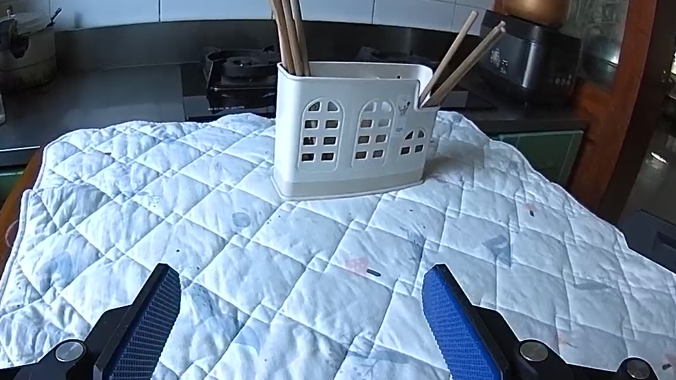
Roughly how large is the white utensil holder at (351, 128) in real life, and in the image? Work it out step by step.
Real size ≈ 15.7 cm
Edges: (355, 62), (355, 194)
Apparent size = 194 − 62 = 132 px
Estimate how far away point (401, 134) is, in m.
0.453
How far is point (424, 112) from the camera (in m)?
0.453
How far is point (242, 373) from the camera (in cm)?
24.7
